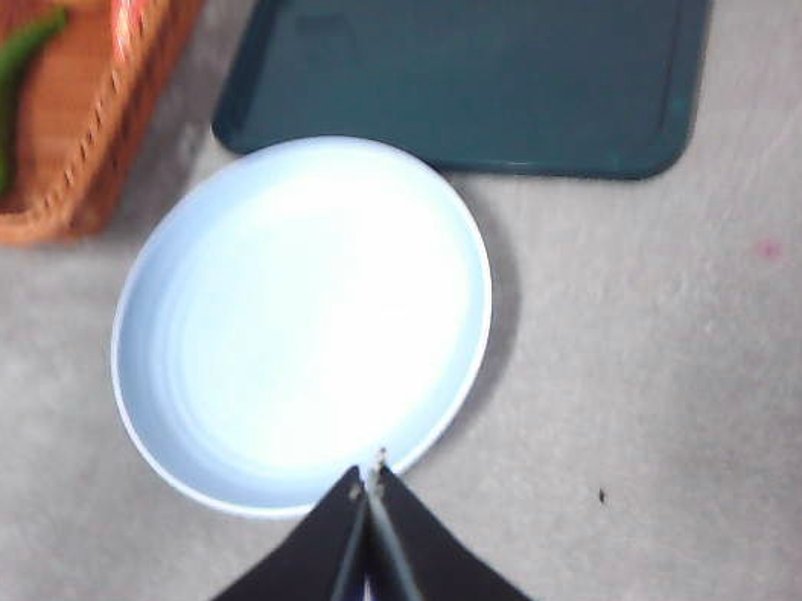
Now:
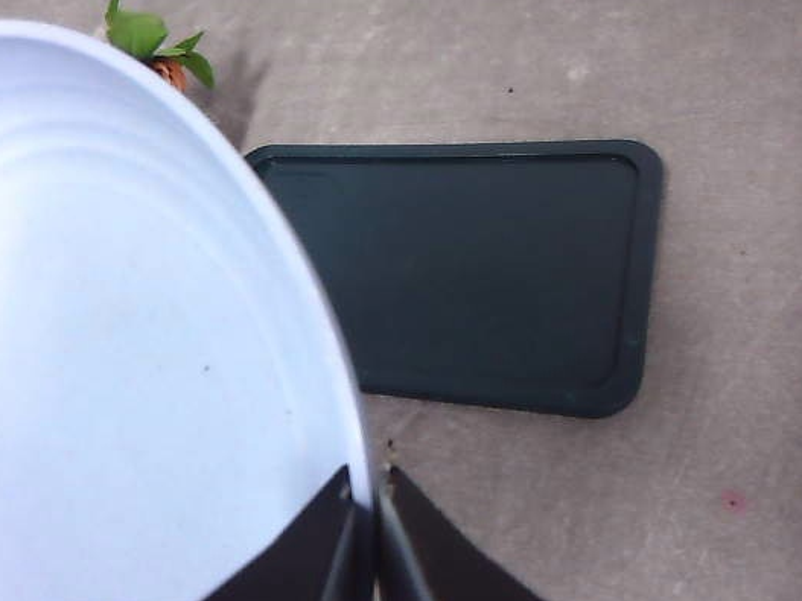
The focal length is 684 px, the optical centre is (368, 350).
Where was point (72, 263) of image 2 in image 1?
out of view
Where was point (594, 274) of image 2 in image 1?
[642, 45]
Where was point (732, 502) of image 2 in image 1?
[768, 250]
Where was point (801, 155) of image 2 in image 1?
out of view
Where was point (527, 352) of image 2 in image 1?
[570, 122]
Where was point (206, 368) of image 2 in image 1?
out of view
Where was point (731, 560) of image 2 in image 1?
[764, 301]
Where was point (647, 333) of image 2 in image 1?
[694, 99]
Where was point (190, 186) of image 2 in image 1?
out of view
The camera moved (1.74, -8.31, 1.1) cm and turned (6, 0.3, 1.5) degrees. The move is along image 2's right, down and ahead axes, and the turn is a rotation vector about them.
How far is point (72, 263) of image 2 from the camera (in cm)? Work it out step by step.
Match in image 1: out of view, so can't triangulate
Estimated depth ~ 16.9 cm
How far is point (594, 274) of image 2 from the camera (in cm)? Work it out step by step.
Match in image 1: (642, 45)
Lens distortion: small
With the camera's turn undone = (642, 45) rotated by (-6, -0.3, -1.5) degrees = (620, 121)
Disparity in y = 121 - 274 = -153 px
Pixels from centre = 121 - 350 = -229 px
Depth = (focal length * move down - pixels from centre * move ahead) / disparity = (684 * (-8.31) - (-229) * 1.1) / (-153) = (-5684.04 - (-251.9)) / (-153) = -5432.14 / (-153) = 35.5 cm
